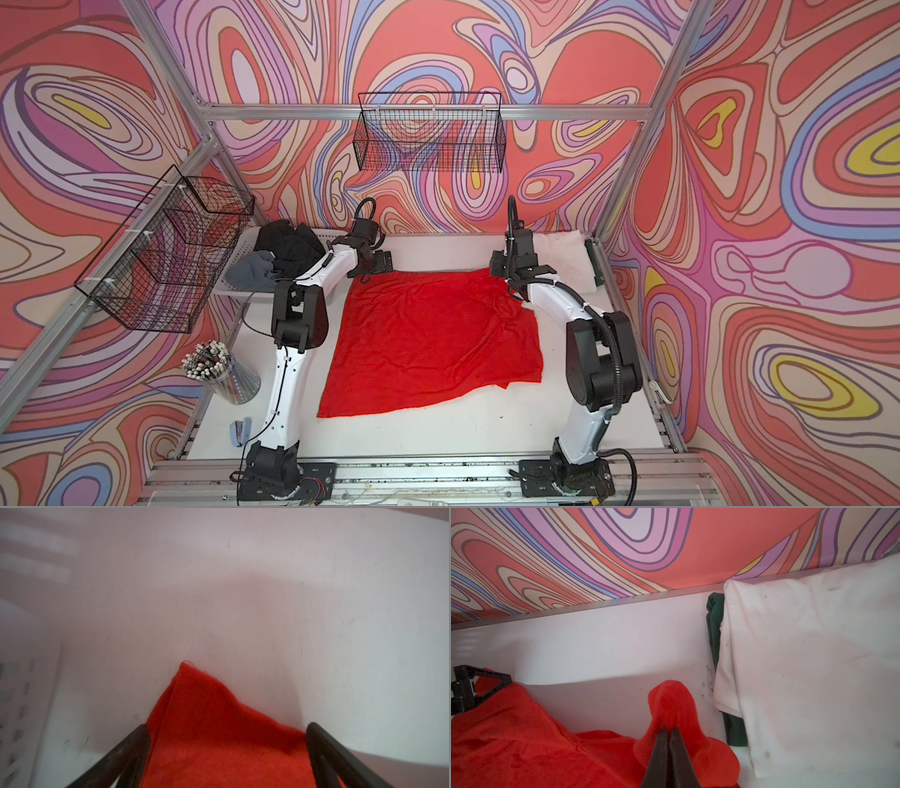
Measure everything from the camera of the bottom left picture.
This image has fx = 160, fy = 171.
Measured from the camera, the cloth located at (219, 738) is 9.9 centimetres away.
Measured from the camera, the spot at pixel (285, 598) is 10.4 centimetres away.
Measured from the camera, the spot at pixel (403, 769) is 10.7 centimetres away.
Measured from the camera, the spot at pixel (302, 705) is 10.4 centimetres away.
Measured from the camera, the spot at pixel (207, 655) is 10.1 centimetres away.
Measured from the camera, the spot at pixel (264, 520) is 10.5 centimetres away.
